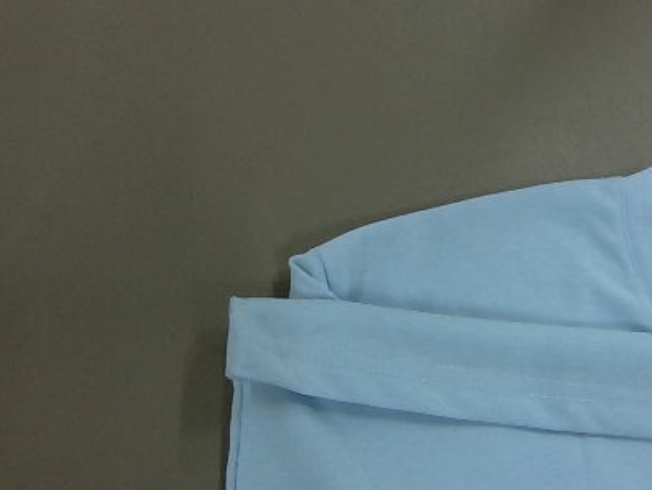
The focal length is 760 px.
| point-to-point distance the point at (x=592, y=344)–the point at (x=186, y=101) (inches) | 8 |
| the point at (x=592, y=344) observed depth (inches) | 12 |
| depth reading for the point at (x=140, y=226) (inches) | 12 |
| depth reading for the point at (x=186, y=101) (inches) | 13 |
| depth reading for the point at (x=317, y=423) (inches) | 11 |
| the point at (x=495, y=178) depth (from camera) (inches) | 13 |
